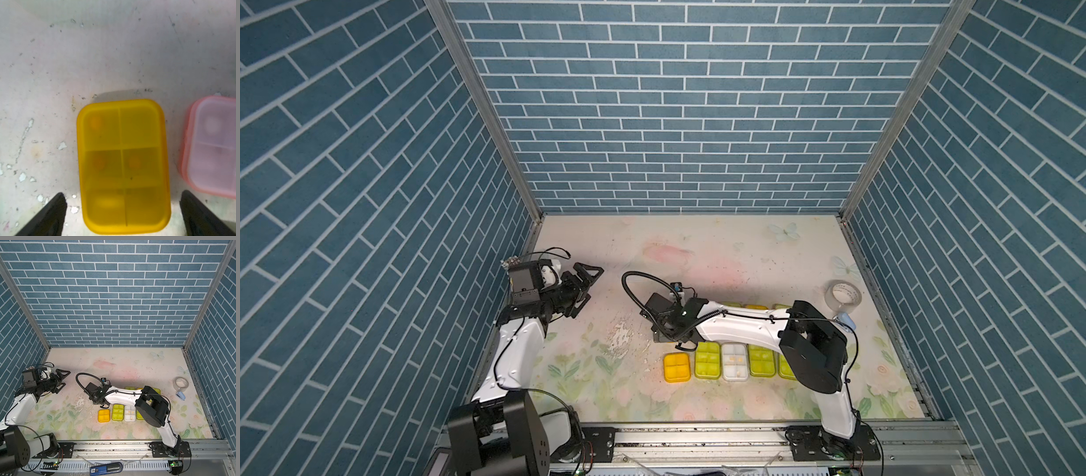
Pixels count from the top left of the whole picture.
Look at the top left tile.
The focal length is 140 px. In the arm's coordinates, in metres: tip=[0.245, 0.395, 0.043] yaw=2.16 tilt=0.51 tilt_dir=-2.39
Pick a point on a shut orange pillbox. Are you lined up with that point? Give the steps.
Shut orange pillbox: pixel (123, 166)
Spot straight below the gripper: (120, 195)
Gap right in the picture ≈ 0.002 m
Gap up in the picture ≈ 0.019 m
Picture right, in the arm's axes = (cos(yaw), sin(yaw)) = (cos(2.16), sin(2.16)) = (-0.556, 0.831)
Picture up, in the arm's axes = (-sin(yaw), cos(yaw)) = (-0.831, -0.556)
Move = gap right × picture right + gap up × picture up = 0.002 × (-0.556, 0.831) + 0.019 × (-0.831, -0.556) = (-0.017, -0.009) m
Goal = tip + move = (0.245, 0.395) + (-0.017, -0.009) = (0.228, 0.386) m
Distance to move = √((-0.017)² + (-0.009)²) = 0.019 m
Lined up (within 0.02 m)? 0.019 < 0.02, so yes
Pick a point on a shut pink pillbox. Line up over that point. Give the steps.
Shut pink pillbox: pixel (234, 149)
Spot straight below the gripper: (120, 195)
Gap right in the picture ≈ 0.084 m
Gap up in the picture ≈ 0.030 m
Picture right, in the arm's axes = (cos(yaw), sin(yaw)) = (cos(2.16), sin(2.16)) = (-0.556, 0.831)
Picture up, in the arm's axes = (-sin(yaw), cos(yaw)) = (-0.831, -0.556)
Move = gap right × picture right + gap up × picture up = 0.084 × (-0.556, 0.831) + 0.030 × (-0.831, -0.556) = (-0.072, 0.053) m
Goal = tip + move = (0.245, 0.395) + (-0.072, 0.053) = (0.173, 0.448) m
Distance to move = √((-0.072)² + 0.053²) = 0.089 m
Lined up before moving (within 0.02 m)? 0.089 ≥ 0.02, so no
